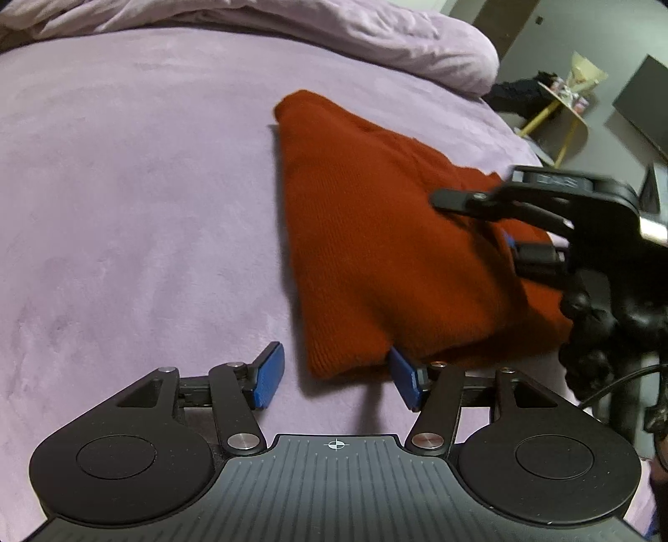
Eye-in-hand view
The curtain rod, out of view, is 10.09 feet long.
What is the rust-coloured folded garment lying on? The garment is lying on a lilac bed cover.
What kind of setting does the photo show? It shows an indoor room with a bed in the foreground.
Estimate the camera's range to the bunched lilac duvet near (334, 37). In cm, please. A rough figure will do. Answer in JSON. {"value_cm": 55}
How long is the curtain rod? 10.09 feet
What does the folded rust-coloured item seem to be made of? It seems to be made of a soft knitted fabric.
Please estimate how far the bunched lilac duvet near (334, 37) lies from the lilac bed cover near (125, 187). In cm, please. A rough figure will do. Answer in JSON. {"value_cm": 61}
